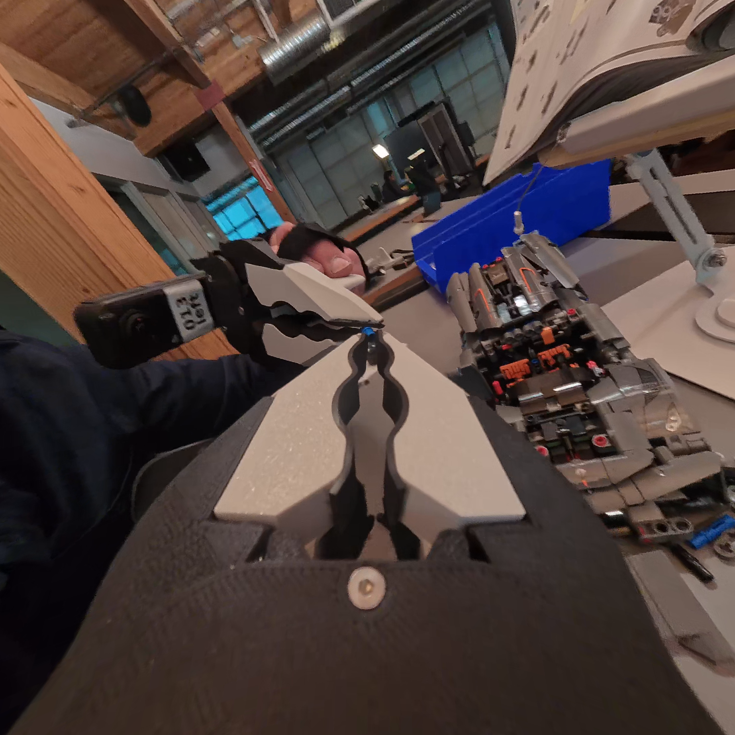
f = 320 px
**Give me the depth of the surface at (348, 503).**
About 28.6 cm

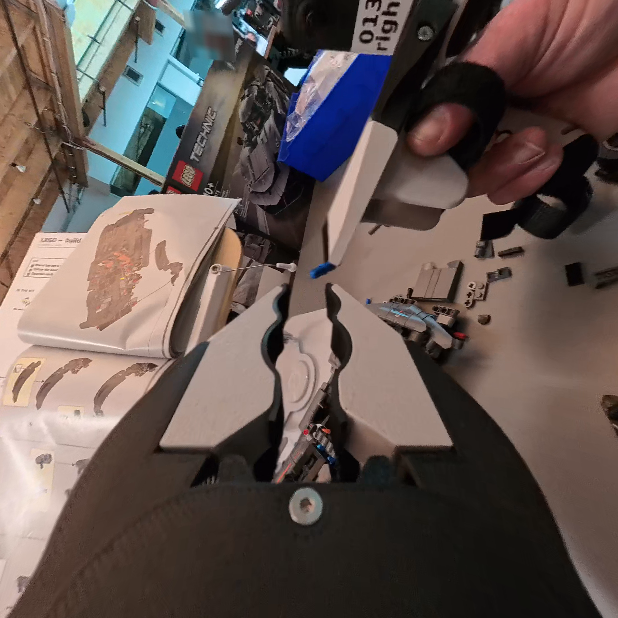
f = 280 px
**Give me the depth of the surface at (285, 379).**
About 44.1 cm

